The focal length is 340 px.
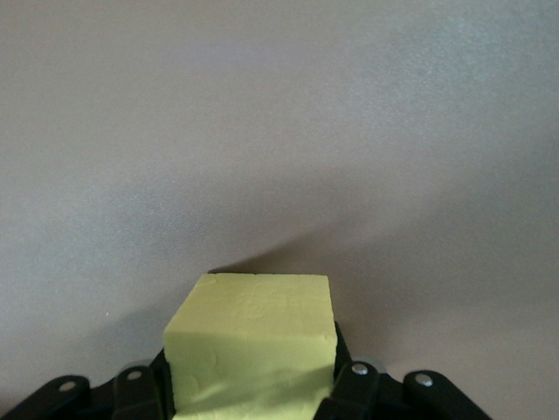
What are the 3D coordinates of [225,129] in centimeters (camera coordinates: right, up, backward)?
(-2.7, 3.9, -16.1)

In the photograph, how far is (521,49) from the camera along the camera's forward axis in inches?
5.63

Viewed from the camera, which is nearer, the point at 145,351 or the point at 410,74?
the point at 410,74

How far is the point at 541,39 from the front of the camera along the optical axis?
14.2 cm

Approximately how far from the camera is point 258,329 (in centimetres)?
11.9

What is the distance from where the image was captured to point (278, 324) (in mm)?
123

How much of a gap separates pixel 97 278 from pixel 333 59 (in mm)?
165

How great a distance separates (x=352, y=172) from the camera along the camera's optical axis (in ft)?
0.522

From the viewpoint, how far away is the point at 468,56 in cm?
14.5

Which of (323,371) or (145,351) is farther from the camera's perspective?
(145,351)

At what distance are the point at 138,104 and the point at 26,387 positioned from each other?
0.182 metres

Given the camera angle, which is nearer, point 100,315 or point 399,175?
point 399,175

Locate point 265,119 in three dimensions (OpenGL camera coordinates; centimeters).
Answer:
(-0.8, 4.3, -15.9)

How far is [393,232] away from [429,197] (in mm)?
23

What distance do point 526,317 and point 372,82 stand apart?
0.441 ft

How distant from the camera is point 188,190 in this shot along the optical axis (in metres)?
0.169

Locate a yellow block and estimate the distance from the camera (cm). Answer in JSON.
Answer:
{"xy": [251, 346], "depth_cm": 11.6}

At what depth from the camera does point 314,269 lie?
16.9 centimetres
